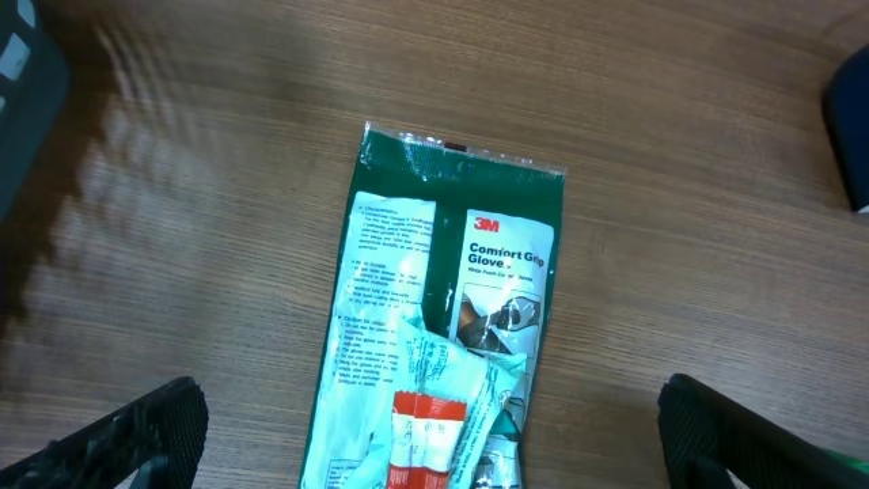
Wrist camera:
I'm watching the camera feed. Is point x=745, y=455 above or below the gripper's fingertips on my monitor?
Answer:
Below.
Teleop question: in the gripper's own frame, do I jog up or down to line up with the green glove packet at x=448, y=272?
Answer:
Down.
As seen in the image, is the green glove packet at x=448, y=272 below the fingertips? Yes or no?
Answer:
No.
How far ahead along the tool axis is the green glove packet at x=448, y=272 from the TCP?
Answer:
Roughly 16.3 centimetres.
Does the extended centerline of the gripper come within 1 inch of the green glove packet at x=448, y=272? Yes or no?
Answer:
No.
